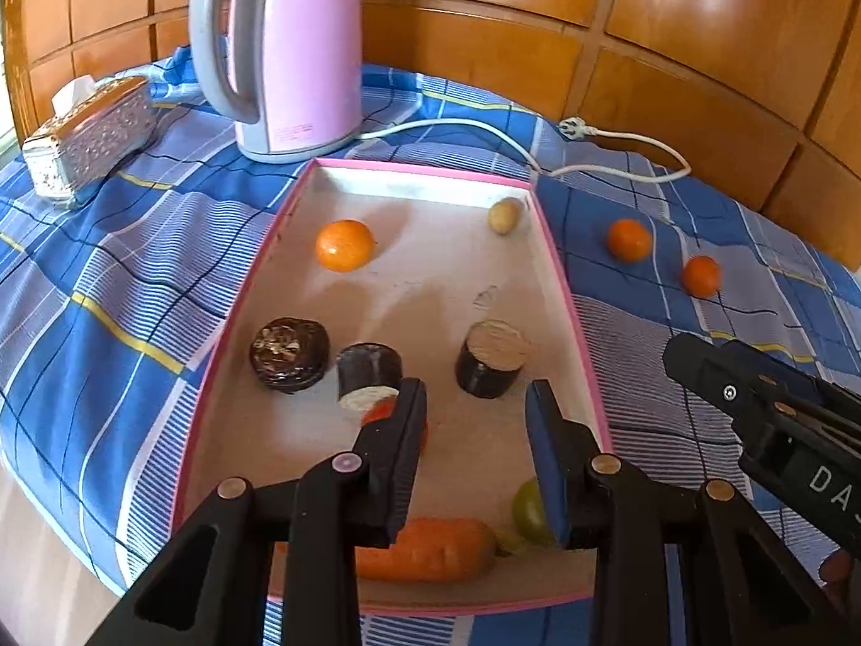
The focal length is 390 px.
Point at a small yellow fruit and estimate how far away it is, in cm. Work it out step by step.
Pixel: (503, 216)
Opposite edges: (491, 229), (519, 201)
Size in the image = sqrt((519 - 491)**2 + (229 - 201)**2) = 40 px
Actual size ~ 3.2 cm
Depth = focal length * actual size / size in the image = 390 * 3.2 / 40 = 31.2 cm
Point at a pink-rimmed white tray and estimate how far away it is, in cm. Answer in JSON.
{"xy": [440, 273], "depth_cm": 26.4}
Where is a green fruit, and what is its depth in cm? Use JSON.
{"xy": [527, 506], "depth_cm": 14.2}
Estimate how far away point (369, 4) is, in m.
0.410
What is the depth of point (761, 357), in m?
0.137
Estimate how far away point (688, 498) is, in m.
0.067
